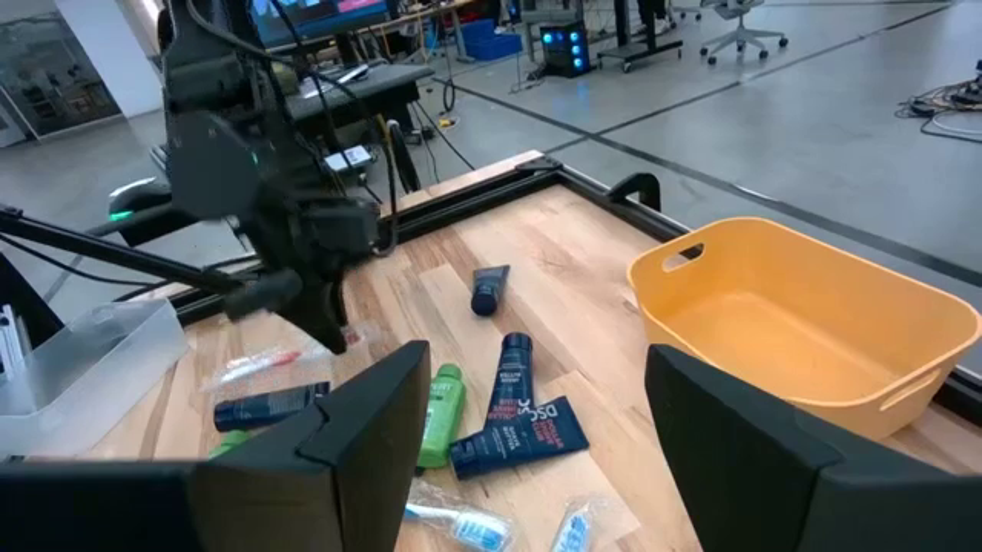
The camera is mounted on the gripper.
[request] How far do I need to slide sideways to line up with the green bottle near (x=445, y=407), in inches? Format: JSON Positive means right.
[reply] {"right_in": -2.0}
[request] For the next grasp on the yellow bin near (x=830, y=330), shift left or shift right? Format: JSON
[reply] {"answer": "right"}
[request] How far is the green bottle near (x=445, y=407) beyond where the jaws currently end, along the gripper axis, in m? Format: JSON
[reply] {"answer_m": 0.254}
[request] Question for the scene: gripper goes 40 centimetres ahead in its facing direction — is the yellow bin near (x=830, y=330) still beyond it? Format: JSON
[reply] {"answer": false}
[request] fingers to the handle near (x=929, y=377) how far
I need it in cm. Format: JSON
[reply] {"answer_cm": 31.3}
